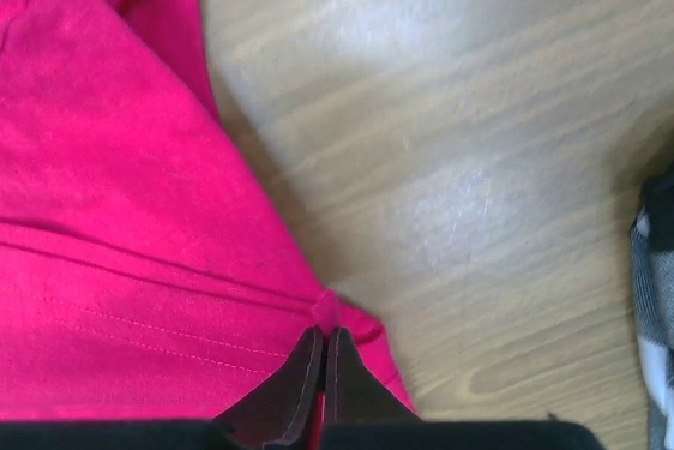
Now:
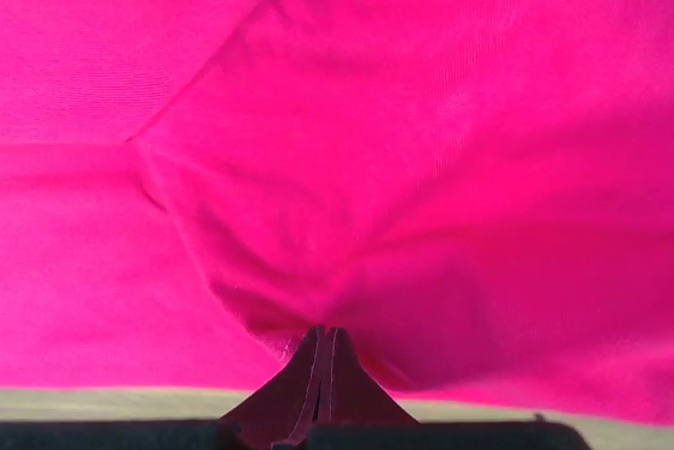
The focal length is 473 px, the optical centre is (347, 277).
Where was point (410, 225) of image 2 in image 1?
hidden
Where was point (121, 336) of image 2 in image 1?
out of view
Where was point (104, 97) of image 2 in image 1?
out of view
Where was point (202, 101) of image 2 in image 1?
out of view
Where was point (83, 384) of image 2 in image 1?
out of view
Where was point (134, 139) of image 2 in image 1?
out of view
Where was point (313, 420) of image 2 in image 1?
on the gripper
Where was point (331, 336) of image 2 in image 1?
on the gripper
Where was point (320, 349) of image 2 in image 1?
on the gripper
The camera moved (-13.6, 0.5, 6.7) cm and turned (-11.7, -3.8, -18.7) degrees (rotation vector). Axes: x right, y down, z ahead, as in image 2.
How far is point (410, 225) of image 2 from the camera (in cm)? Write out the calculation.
Same point in image 1: hidden, so can't triangulate
Depth by eye: about 15.0 cm
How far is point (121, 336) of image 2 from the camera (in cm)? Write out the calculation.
Same point in image 1: out of view, so can't triangulate
Depth by eye: about 19.7 cm
